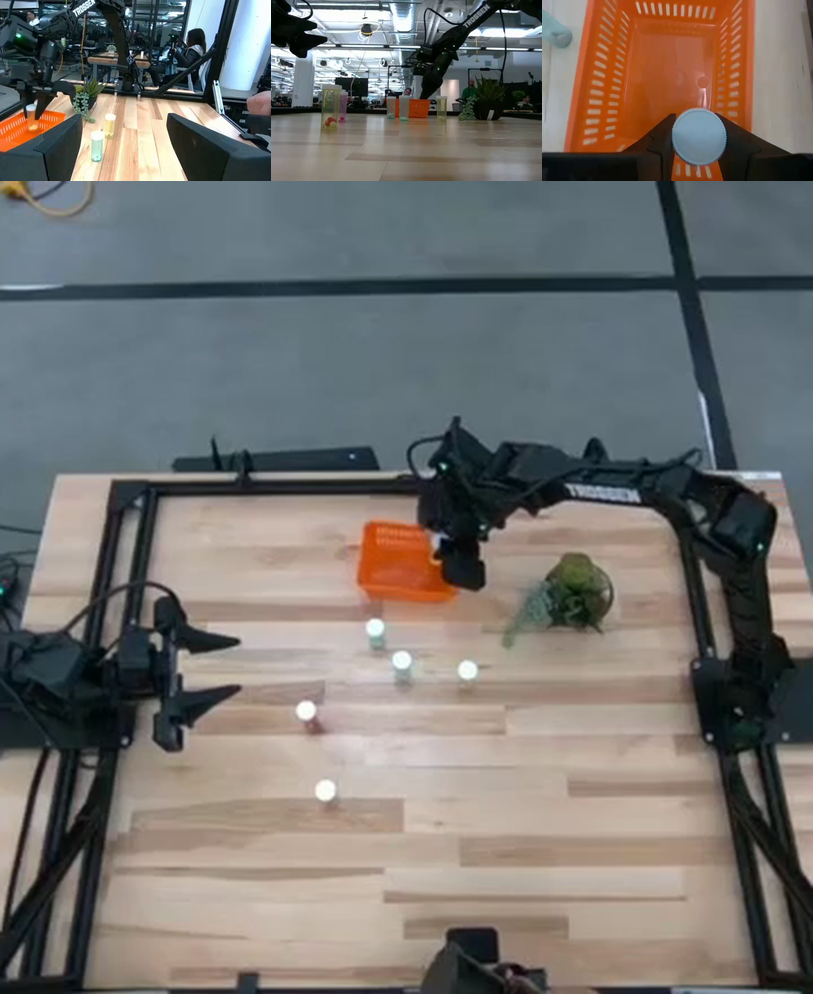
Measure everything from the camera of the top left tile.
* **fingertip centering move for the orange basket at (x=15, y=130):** 250 mm to the left and 169 mm down.
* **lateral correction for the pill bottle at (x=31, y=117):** Left.
